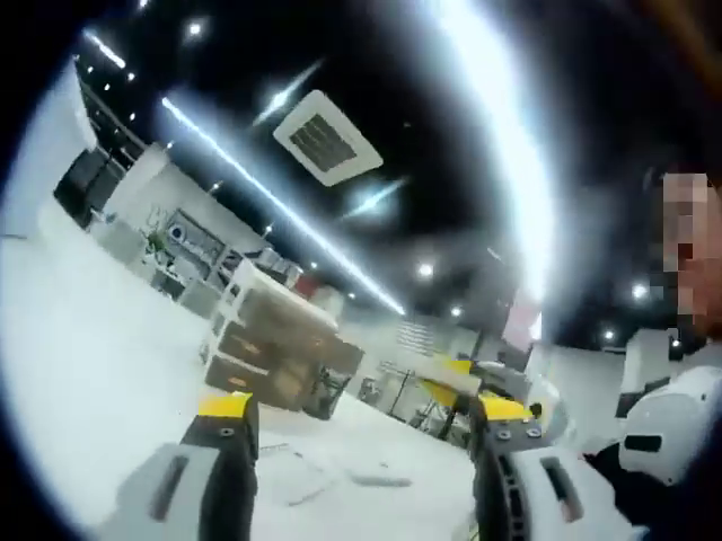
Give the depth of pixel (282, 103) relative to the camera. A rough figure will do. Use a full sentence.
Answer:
Pixel (282, 103) lies at roughly 6 ft from the camera.
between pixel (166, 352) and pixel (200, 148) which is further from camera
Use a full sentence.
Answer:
Of pixel (166, 352) and pixel (200, 148), the more remote from the camera is pixel (200, 148).
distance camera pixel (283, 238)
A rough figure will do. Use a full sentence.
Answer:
In camera coordinates, pixel (283, 238) has a depth of 17 ft.
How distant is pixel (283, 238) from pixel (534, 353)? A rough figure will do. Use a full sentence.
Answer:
As the crow flies, pixel (534, 353) to pixel (283, 238) is 19 ft.
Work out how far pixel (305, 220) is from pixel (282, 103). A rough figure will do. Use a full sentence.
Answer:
Measured in 3D, the distance from pixel (305, 220) to pixel (282, 103) is 8 ft.
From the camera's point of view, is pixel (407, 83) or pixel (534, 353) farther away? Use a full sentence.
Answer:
Seen from the camera, of pixel (534, 353) and pixel (407, 83) the further one is pixel (534, 353).
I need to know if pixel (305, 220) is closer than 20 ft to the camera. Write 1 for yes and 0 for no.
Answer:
1
